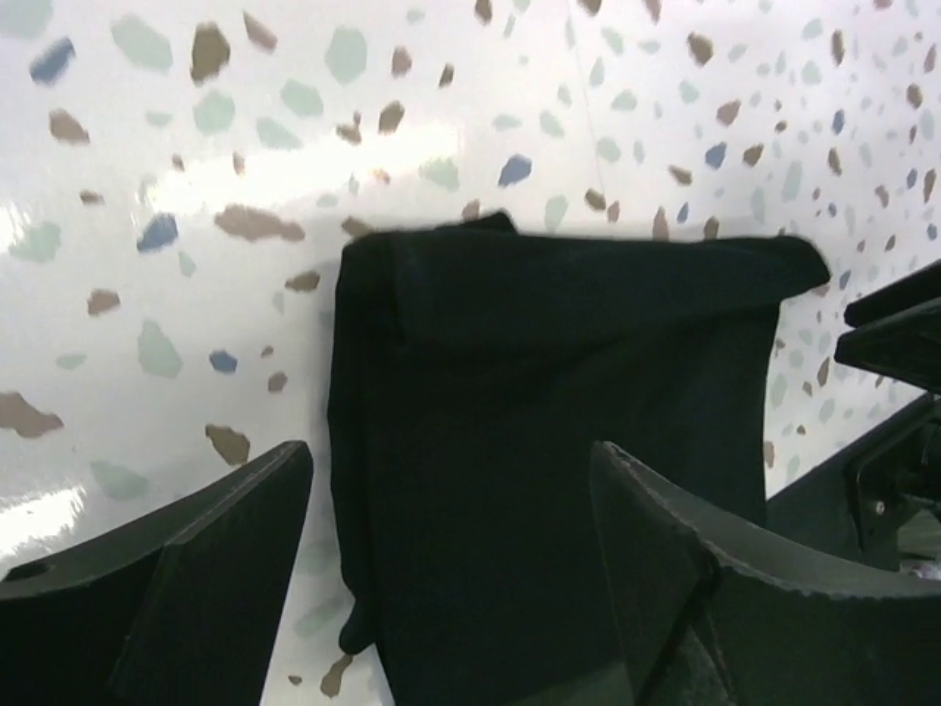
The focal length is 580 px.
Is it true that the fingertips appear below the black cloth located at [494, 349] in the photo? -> Yes.
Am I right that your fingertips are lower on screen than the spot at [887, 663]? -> No.
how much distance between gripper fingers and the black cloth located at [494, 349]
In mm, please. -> 85mm, roughly.
